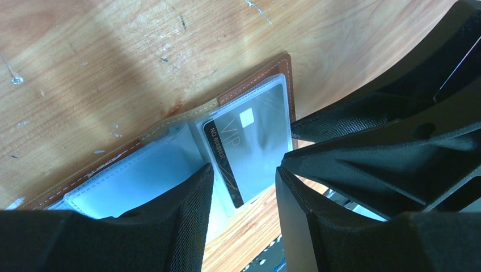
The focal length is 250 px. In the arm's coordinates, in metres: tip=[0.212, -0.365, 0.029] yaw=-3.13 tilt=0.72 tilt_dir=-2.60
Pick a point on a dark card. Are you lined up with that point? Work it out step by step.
Dark card: at (249, 141)
Where the gripper would land, going straight down: (233, 160)
Gap right in the picture ~ 0.012 m
Gap up in the picture ~ 0.010 m
Picture right, in the arm's axes = (cos(yaw), sin(yaw)) = (cos(-3.13), sin(-3.13)) = (-1.000, -0.012)
Picture up, in the arm's axes = (-sin(yaw), cos(yaw)) = (0.012, -1.000)
Move = gap right * picture right + gap up * picture up = 0.012 * (-1.000, -0.012) + 0.010 * (0.012, -1.000) = (-0.012, -0.010) m
Target = tip + move = (0.212, -0.365) + (-0.012, -0.010) = (0.200, -0.375) m
Distance to move = sqrt((-0.012)**2 + (-0.010)**2) = 0.016 m
Lined up (within 0.02 m)? 0.016 < 0.02, so yes
